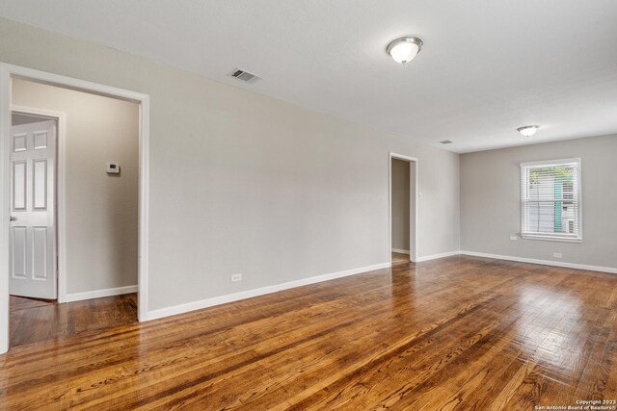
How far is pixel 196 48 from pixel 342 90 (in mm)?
1793

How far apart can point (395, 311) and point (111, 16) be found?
12.7 ft

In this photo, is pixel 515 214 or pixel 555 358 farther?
pixel 515 214

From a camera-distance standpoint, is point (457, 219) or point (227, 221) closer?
point (227, 221)

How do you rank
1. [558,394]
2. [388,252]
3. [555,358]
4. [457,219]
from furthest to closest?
[457,219] > [388,252] > [555,358] > [558,394]

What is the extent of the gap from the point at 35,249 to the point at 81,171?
1118 millimetres

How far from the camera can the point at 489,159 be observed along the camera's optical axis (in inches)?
277

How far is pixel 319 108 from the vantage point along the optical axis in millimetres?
4336

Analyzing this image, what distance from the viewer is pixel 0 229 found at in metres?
2.23

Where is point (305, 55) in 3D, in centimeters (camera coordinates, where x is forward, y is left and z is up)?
(281, 3, 149)

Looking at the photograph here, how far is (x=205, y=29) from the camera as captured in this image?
2.42 meters

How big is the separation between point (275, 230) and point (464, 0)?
307 cm

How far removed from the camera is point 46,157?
11.3 feet

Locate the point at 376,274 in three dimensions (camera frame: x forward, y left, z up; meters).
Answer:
(4.98, -1.19, -1.22)

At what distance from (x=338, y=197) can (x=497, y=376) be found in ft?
10.5

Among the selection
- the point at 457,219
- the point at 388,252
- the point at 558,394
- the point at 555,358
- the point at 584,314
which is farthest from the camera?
the point at 457,219

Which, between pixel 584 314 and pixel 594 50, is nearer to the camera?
pixel 594 50

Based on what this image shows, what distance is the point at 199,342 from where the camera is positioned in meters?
2.47

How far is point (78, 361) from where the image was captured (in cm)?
213

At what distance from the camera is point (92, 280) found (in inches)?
141

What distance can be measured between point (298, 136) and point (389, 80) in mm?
1497

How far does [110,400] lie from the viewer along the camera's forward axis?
1.70 meters

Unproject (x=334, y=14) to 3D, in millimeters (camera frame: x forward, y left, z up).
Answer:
(2217, -200, 1491)
